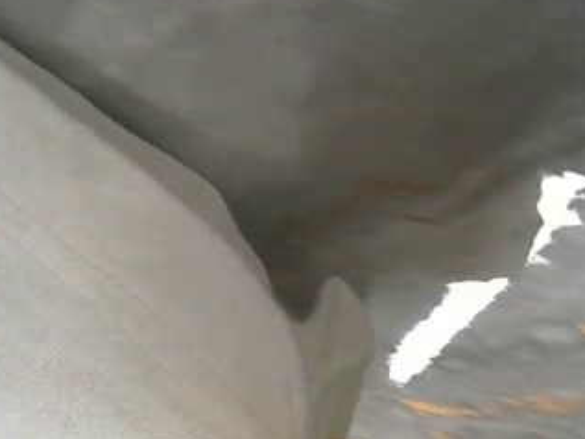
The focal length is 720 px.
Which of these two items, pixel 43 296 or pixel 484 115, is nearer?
pixel 484 115

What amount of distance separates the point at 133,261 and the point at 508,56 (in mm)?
60

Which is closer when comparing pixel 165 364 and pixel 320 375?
pixel 320 375

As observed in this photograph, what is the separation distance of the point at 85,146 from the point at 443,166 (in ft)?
0.16

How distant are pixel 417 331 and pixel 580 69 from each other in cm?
4.5

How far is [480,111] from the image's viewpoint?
8.9 centimetres

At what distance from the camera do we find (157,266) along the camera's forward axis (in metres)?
0.11

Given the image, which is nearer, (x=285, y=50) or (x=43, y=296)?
(x=285, y=50)

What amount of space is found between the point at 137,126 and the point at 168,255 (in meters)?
0.02

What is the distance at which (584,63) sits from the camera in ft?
0.27

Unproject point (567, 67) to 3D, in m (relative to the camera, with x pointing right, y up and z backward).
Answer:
(0.032, 0.018, -0.084)

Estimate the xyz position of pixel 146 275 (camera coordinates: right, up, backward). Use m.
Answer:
(-0.022, -0.008, -0.108)

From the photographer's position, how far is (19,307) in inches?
4.55

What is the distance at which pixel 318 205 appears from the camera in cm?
10.1

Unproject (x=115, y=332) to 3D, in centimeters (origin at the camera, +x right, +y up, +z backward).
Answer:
(-2.8, -1.8, -11.4)

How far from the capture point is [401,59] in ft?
0.29

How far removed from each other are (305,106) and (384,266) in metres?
0.03

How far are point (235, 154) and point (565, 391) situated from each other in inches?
2.40

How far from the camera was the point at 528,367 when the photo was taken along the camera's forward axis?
4.23 inches

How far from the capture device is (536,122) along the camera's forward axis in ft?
0.29

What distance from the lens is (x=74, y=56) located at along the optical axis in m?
0.10
